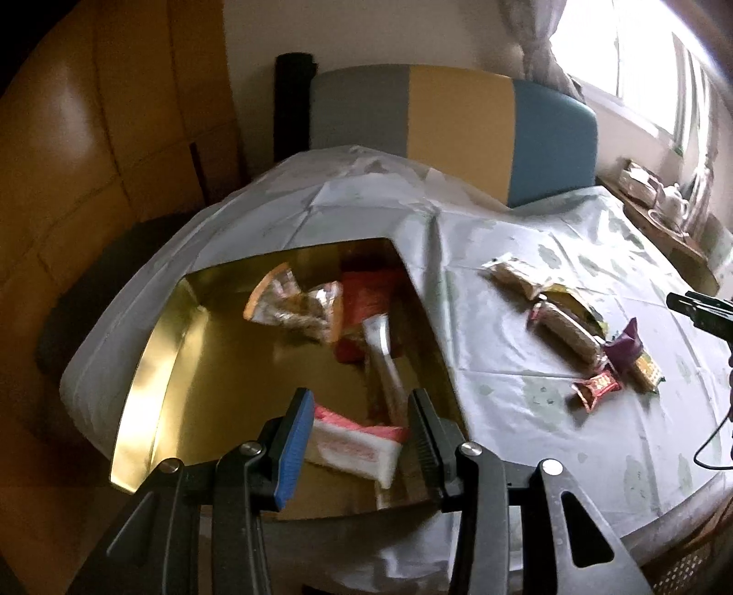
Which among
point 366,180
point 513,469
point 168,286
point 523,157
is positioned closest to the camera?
point 513,469

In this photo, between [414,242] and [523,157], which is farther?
[523,157]

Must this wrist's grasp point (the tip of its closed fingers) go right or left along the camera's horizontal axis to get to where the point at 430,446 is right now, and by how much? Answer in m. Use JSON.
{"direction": "right", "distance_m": 0.022}

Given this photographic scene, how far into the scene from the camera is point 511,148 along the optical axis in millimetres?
733

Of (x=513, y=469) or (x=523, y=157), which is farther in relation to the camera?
(x=523, y=157)

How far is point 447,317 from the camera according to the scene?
29.7 cm

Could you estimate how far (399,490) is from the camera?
0.580 ft

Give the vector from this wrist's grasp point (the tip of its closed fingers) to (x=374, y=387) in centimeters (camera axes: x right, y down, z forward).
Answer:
(1.2, 2.0, 9.5)

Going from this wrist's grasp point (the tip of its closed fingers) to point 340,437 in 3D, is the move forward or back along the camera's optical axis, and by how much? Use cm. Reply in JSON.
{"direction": "forward", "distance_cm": 5.8}

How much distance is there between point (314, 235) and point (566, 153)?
37.72 inches

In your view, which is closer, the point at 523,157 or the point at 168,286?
the point at 168,286

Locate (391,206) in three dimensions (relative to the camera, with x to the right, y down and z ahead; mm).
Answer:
(58, -214, 499)

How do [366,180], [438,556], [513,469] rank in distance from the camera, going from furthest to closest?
[366,180]
[438,556]
[513,469]

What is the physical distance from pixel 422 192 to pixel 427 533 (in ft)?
2.700

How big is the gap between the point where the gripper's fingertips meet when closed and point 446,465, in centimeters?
6.6

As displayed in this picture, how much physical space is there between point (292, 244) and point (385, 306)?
21.7 centimetres

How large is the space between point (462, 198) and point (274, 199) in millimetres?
620

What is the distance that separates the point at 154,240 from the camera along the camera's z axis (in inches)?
22.65

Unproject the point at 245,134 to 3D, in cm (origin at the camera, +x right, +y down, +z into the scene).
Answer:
(-59.2, -96.1, 114.1)

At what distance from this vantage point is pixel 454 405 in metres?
0.178

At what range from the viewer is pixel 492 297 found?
0.319 meters

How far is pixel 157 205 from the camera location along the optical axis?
781 millimetres

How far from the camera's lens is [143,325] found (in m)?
0.326

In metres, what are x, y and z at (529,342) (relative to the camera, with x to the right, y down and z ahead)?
(0.187, 0.024, 0.270)

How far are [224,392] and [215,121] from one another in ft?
4.318

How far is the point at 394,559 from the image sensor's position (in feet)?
0.474

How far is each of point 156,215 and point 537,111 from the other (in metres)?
1.410
